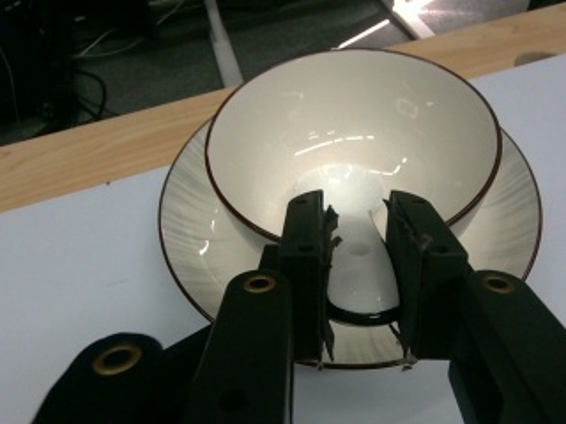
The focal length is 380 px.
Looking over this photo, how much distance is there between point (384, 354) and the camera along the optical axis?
134 millimetres

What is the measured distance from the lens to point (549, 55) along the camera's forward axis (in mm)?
308

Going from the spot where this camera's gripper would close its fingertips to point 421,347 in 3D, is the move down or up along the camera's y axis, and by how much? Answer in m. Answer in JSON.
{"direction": "down", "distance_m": 0.023}

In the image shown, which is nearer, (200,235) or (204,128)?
(200,235)

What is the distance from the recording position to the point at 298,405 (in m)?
0.157

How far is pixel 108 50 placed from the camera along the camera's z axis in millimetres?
1659

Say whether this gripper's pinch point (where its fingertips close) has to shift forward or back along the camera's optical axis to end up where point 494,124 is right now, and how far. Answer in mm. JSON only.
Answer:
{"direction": "forward", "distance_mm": 30}

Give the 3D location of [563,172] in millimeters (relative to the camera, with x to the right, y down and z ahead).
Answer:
(164, -23, 208)

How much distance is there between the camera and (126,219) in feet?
0.755

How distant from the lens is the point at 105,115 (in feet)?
4.553

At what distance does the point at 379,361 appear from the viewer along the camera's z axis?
0.439ft

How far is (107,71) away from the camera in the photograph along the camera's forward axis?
1.563 metres

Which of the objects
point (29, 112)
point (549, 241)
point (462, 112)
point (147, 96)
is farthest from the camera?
point (147, 96)

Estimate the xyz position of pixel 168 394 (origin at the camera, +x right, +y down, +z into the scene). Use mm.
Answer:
(-19, 30, 65)

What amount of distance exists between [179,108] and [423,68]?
214mm

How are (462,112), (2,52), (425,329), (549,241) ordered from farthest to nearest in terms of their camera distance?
(2,52) → (549,241) → (462,112) → (425,329)

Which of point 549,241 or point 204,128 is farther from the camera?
point 204,128

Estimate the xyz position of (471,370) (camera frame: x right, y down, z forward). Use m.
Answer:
(0.036, 0.030, 0.070)

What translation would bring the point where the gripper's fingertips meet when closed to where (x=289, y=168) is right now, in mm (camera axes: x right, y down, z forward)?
(-18, -28, 78)

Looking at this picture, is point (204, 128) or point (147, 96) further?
point (147, 96)

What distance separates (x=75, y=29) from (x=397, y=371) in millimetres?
2052

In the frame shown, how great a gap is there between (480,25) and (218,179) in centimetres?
33.6

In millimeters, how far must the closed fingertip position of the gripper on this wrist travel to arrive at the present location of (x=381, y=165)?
88

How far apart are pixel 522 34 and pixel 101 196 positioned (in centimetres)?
37.6

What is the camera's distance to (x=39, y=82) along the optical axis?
1.233 metres

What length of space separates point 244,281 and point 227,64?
4.935 feet

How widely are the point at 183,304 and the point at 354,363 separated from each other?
94mm
